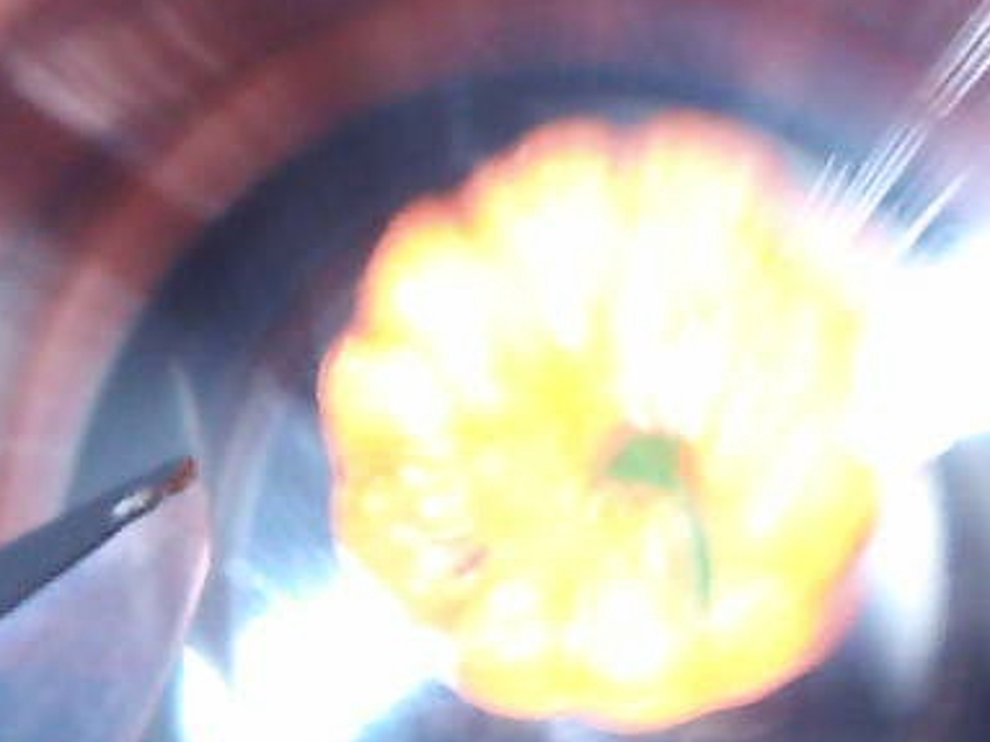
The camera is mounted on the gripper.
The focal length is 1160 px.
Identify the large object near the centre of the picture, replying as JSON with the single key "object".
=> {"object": "pumpkin"}
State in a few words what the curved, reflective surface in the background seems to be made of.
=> Shiny metal
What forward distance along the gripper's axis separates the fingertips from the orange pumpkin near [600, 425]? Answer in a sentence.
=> For the fingertips to be even with the orange pumpkin near [600, 425], the arm must advance 1.5 centimetres.
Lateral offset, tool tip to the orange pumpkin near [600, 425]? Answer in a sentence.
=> The left/right displacement of the orange pumpkin near [600, 425] relative to the tool tip is 0.2 centimetres left.
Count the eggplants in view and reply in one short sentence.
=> There are no eggplants in view.
